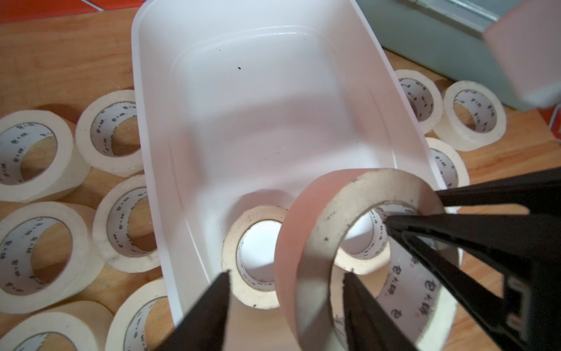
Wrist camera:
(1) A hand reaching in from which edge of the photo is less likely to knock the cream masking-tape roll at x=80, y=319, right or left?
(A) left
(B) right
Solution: B
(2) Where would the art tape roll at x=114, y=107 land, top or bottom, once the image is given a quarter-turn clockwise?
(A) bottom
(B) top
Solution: B
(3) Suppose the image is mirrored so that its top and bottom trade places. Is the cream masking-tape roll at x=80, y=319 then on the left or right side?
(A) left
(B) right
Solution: A
